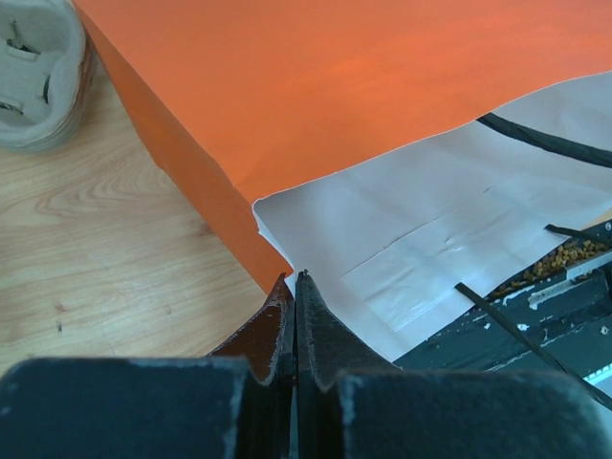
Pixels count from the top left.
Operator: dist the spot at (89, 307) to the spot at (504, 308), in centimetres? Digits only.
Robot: 40
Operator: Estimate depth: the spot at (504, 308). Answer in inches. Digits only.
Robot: 17
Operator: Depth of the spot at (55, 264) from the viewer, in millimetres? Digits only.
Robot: 320
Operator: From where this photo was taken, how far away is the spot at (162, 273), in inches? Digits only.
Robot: 13
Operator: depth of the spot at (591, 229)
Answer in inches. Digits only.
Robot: 19
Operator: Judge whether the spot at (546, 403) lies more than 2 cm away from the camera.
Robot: yep
